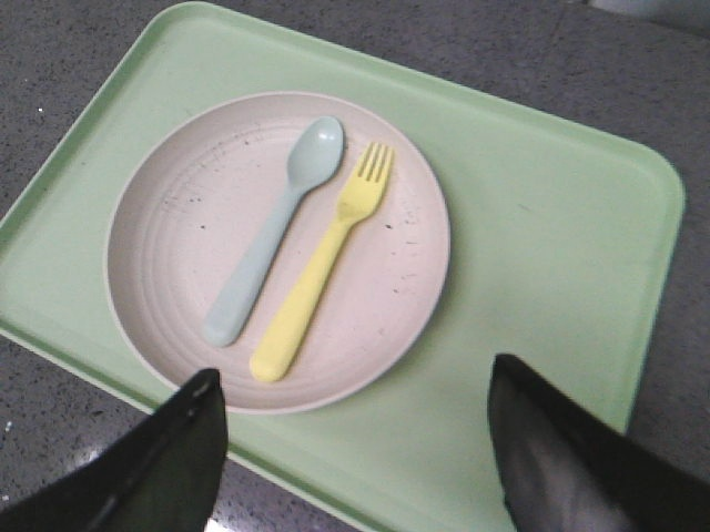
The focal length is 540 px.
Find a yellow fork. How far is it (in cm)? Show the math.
Position in the image: (358, 200)
Edge pixels: (261, 380), (387, 147)
Apparent size = √((387 − 261)² + (380 − 147)²) = 265 px
Actual size ≈ 16.1 cm
Distance from the camera = focal length × actual size ÷ apparent size = 540 × 16.1 ÷ 265 = 32.8 cm
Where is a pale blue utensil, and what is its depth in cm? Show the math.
Position in the image: (316, 154)
Edge pixels: (218, 346), (335, 119)
Apparent size = √((335 − 218)² + (346 − 119)²) = 255 px
Actual size ≈ 15.8 cm
Distance from the camera = focal length × actual size ÷ apparent size = 540 × 15.8 ÷ 255 = 33.5 cm
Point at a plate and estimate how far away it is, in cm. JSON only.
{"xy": [195, 202], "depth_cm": 35.4}
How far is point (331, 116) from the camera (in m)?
0.35
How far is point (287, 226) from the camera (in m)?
0.34
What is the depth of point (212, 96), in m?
0.38
